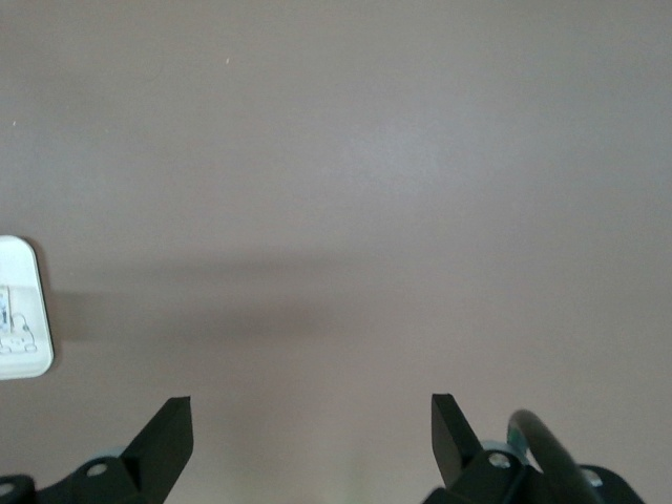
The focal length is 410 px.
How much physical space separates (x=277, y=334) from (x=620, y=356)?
0.533 metres

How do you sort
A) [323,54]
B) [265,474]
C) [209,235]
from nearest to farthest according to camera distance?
[323,54], [209,235], [265,474]

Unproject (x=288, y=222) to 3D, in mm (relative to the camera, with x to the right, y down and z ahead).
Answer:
(-74, -47, 603)

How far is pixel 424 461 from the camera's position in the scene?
0.655m

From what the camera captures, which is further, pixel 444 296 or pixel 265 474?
pixel 265 474

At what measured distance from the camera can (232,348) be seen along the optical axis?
0.631 metres

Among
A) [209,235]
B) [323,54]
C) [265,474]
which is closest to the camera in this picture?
[323,54]

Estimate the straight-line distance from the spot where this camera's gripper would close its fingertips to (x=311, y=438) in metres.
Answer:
0.544

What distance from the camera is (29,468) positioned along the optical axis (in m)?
0.666

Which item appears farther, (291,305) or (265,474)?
(265,474)

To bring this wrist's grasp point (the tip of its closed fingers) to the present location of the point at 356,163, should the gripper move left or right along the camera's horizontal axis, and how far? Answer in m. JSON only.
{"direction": "right", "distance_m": 0.037}

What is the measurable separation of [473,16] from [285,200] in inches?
14.44

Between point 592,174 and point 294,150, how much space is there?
435 millimetres

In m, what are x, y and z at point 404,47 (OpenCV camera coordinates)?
(0.093, -0.288, 0.566)

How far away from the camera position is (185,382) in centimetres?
64.1

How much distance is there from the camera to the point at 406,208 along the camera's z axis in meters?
0.597

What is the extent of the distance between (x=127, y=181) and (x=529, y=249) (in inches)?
23.84

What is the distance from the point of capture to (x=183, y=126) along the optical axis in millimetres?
585

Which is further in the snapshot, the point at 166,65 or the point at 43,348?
the point at 43,348

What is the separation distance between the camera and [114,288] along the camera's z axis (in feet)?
2.034

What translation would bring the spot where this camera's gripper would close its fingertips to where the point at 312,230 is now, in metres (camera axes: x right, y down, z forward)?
(-0.028, -0.094, 0.440)

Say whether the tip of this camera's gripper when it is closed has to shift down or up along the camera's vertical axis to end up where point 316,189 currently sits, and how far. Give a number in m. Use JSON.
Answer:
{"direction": "up", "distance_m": 0.154}

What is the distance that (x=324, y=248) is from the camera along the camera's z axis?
60.7 centimetres

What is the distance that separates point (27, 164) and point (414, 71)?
58.0 centimetres

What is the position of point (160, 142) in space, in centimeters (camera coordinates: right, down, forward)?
(-26.0, -16.2, 58.9)

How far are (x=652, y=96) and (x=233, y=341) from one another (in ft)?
2.325

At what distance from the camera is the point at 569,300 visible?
614 millimetres
